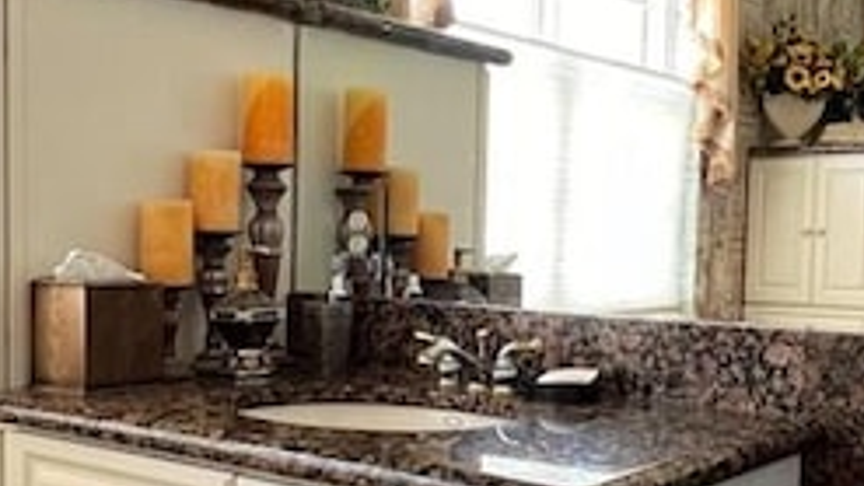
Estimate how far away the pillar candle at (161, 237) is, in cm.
186.6
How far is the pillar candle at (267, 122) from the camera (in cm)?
199.4
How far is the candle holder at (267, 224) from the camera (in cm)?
203.3
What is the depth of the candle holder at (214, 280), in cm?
196.9
